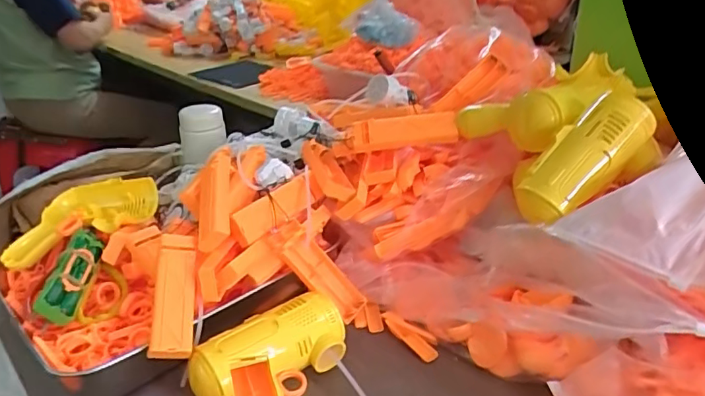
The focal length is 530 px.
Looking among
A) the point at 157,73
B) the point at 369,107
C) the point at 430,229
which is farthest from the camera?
the point at 157,73

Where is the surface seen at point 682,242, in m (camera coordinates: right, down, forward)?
(0.233, 0.031, 0.371)

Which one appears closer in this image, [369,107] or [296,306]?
[296,306]

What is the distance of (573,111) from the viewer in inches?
19.37

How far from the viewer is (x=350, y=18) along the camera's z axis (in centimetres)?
148.5

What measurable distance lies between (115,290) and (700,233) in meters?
0.52

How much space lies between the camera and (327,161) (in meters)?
0.61

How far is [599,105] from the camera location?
463 mm

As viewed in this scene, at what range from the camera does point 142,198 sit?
60.2 centimetres

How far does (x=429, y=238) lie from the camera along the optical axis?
1.694ft

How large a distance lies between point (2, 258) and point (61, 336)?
13.8 centimetres

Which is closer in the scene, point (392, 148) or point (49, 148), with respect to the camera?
point (392, 148)

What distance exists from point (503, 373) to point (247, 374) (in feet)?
0.71

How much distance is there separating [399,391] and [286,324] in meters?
0.11

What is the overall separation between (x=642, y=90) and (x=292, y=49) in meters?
1.29

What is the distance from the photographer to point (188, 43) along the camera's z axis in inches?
71.13

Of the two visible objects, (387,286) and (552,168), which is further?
(387,286)

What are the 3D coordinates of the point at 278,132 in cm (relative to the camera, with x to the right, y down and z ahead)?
(-9.3, -8.1, 65.8)

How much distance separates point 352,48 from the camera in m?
1.14

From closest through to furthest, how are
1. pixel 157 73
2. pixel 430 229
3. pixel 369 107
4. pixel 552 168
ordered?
pixel 552 168, pixel 430 229, pixel 369 107, pixel 157 73

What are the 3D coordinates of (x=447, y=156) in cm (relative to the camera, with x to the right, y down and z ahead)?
(10.3, -4.5, 56.8)

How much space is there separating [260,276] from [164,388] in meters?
0.13

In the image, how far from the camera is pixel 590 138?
44.6cm
